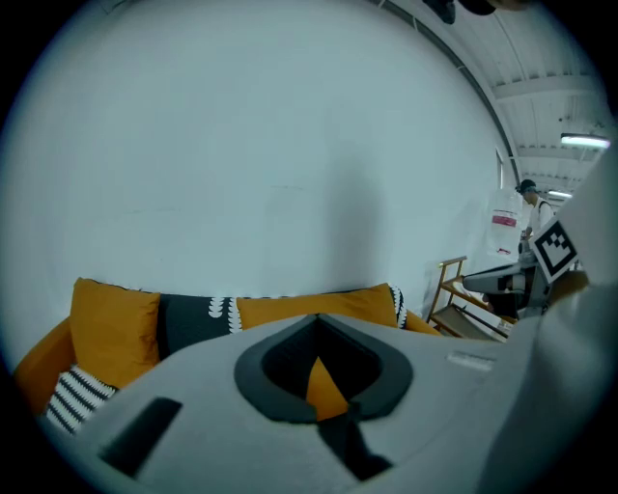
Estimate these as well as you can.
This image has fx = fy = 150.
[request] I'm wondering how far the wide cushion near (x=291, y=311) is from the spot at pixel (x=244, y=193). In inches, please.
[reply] ~14.4 in
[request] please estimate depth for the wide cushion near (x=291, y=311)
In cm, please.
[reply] The depth is 38.2 cm.
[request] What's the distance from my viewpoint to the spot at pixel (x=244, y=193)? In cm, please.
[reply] Somewhere near 39.5 cm.
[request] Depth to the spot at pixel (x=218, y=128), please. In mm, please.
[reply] Its depth is about 324 mm.
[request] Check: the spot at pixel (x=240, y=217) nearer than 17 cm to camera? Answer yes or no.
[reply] No.
